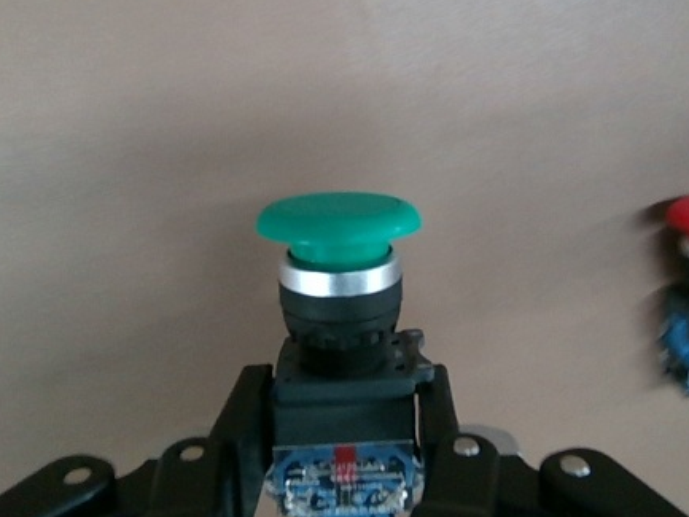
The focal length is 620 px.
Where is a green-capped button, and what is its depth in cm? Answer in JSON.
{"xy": [333, 229], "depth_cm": 13.8}
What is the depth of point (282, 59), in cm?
22.9
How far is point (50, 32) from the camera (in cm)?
22.3
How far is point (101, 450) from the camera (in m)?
0.250
